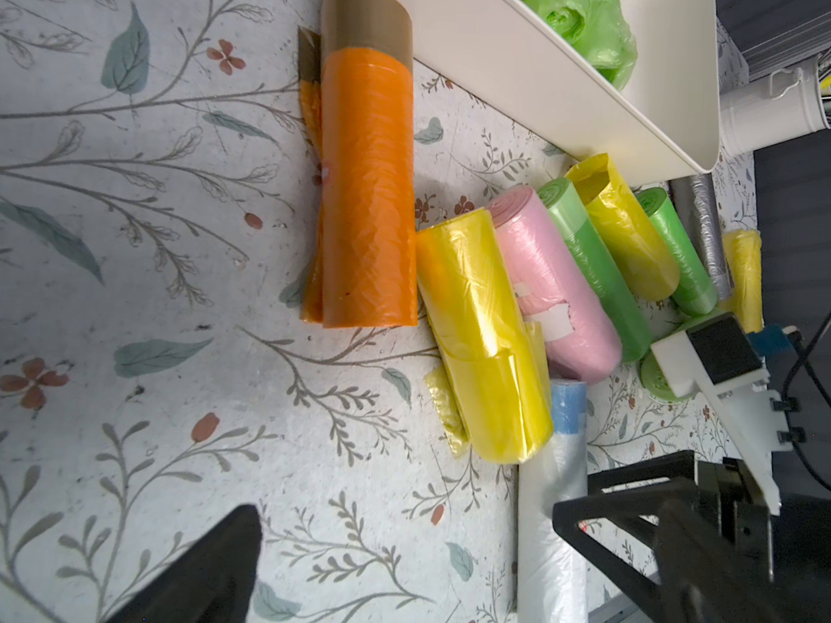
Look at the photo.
Q: State the lateral offset of the yellow roll at [493, 357] with respect to the gripper tips. A rough figure will do.
A: 0.02 metres to the right
Q: Looking through the wrist camera, do I go up or down to face the orange roll at [366, 25] head-on?
A: up
Q: What is the distance that the fingertips are from the boxed pink roll at [557, 298]? A rough figure will do.
A: about 0.17 metres
Q: right of the claw: the orange roll at [366, 25]? (yes/no)
A: no
